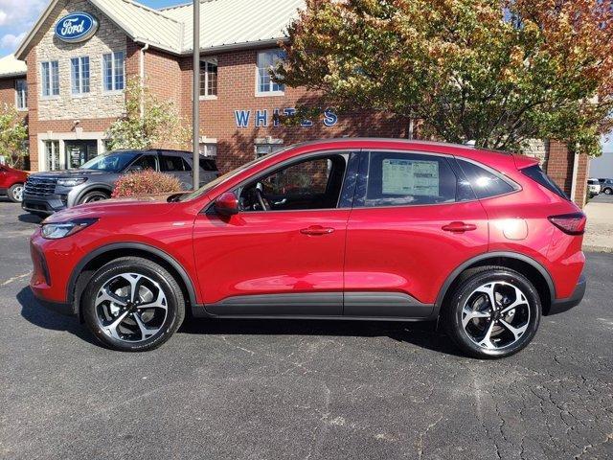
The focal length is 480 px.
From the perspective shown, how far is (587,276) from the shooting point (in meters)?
6.86

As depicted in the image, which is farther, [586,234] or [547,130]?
[586,234]

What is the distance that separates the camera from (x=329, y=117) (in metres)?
15.0

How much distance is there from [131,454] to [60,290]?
68.1 inches

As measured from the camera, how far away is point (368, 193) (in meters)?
3.66

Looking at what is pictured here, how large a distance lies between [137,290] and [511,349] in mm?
2937

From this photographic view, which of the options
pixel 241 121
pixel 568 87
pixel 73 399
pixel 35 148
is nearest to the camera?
pixel 73 399

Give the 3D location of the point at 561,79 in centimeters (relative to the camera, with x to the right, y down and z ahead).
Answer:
(388, -229, 727)

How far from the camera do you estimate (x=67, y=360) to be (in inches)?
141

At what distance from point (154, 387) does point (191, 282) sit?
2.66ft

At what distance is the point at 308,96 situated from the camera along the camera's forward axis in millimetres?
15508

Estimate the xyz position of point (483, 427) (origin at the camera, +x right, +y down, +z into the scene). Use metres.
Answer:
(1.03, 1.16, 2.79)

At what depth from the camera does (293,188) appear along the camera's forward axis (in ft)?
16.0

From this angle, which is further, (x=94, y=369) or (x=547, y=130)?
(x=547, y=130)

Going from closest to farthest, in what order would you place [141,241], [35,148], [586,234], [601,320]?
[141,241] → [601,320] → [586,234] → [35,148]

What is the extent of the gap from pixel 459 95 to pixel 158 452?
790 cm

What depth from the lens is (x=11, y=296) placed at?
5148 millimetres

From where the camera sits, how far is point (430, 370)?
3.54 metres

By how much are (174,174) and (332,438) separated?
9.34 m

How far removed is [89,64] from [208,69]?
5243 mm

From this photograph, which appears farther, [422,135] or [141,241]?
[422,135]

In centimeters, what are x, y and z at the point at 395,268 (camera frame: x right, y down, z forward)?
(67, 29, 359)

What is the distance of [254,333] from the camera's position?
13.7 ft
